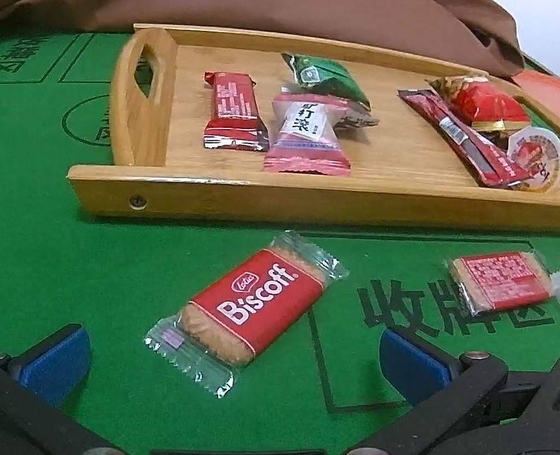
Of the surface at [544, 397] and the surface at [450, 233], the camera is farther from the surface at [450, 233].
The picture puts the surface at [93, 67] at a depth of 35.1 cm.
Of the surface at [460, 408] and the surface at [116, 355], the one farther from the camera is the surface at [116, 355].
